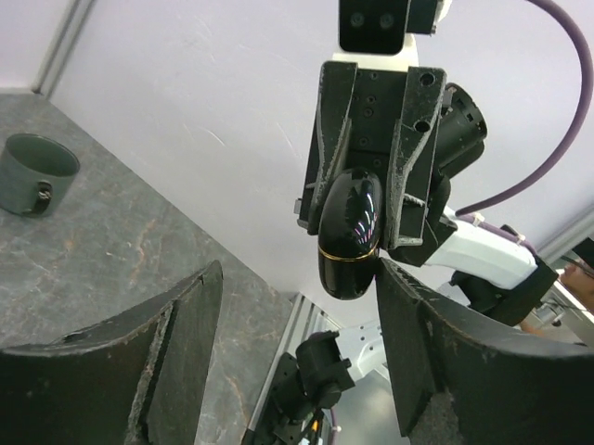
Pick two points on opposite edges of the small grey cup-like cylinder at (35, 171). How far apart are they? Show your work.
True size ≈ 11.7 cm
Edges: (19, 214), (48, 139)
Size in the image = √((48 − 19)² + (214 − 139)²) = 80 px
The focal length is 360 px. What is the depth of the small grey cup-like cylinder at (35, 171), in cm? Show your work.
Distance from the camera = focal length × true size ÷ size in the image = 360 × 11.7 ÷ 80 = 52.6 cm
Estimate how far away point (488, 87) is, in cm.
64.8
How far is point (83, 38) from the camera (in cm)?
74.4
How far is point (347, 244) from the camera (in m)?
0.13
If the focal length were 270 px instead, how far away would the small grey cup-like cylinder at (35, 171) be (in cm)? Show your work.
Distance from the camera = focal length × true size ÷ size in the image = 270 × 11.7 ÷ 80 = 39.5 cm
